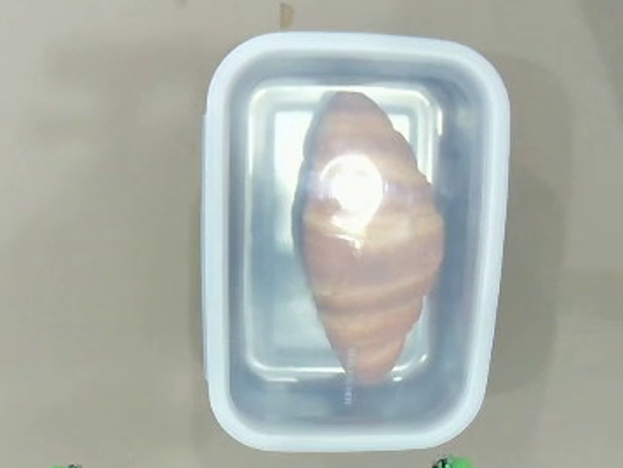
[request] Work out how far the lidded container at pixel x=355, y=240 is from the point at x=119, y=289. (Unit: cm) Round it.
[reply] 13
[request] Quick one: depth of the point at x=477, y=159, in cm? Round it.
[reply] 29
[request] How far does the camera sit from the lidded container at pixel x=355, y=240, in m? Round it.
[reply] 0.29
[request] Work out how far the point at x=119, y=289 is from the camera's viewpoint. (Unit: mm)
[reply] 327
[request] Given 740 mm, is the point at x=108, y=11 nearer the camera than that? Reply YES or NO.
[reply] YES
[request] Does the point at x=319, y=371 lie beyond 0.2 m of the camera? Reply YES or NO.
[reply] YES
